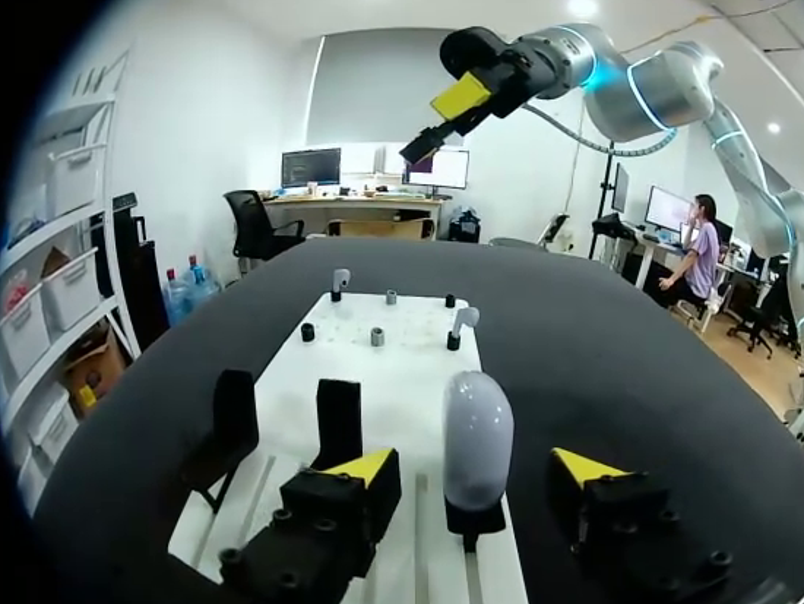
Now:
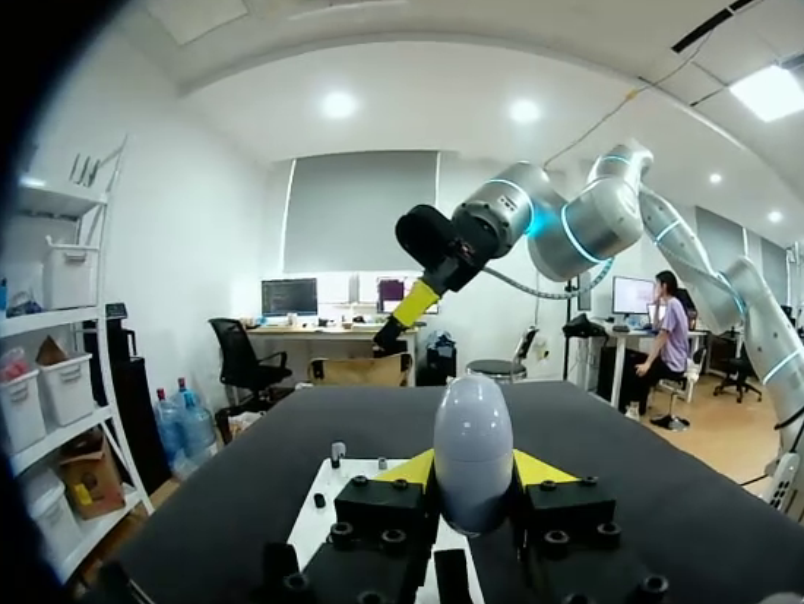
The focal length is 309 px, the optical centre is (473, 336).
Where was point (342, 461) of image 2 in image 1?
[345, 294]
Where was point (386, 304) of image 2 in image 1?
[412, 176]
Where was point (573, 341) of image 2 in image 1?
[601, 239]
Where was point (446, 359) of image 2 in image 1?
[469, 234]
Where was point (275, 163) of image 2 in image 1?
[302, 40]
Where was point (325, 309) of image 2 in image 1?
[347, 179]
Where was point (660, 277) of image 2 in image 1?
[699, 198]
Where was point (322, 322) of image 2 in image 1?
[343, 191]
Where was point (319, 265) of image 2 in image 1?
[344, 136]
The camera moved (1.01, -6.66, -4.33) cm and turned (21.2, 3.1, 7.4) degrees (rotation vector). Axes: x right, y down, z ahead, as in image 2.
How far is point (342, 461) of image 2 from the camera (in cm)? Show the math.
Same point in image 1: (345, 294)
Lens distortion: too large to triangulate
Depth ≈ 34.1 cm
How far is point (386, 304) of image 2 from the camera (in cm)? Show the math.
Same point in image 1: (412, 176)
Lens distortion: too large to triangulate
Depth ≈ 254.6 cm
